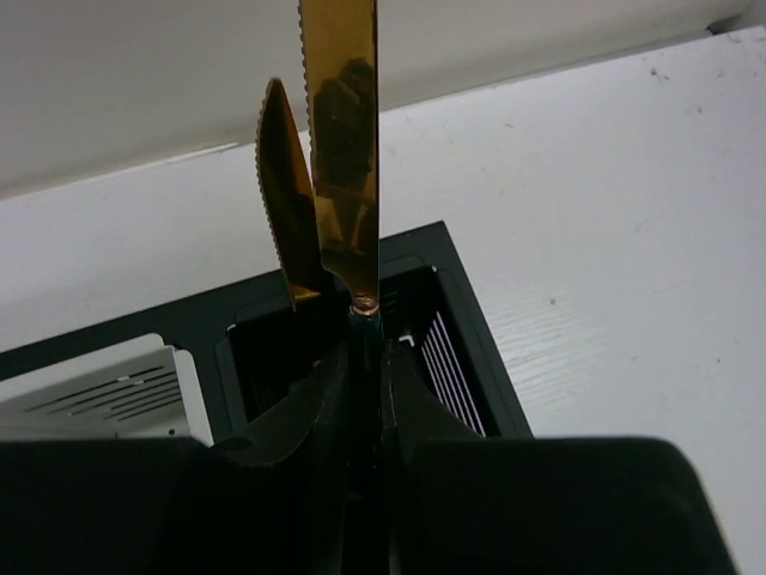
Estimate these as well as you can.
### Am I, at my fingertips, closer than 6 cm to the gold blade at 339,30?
No.

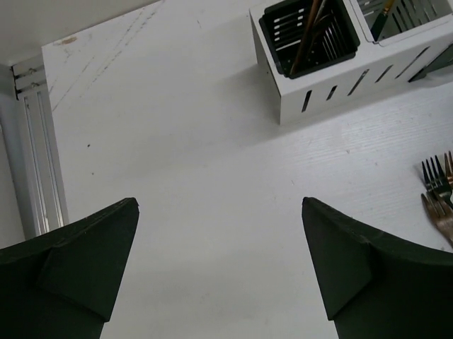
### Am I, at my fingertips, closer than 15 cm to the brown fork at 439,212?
No.

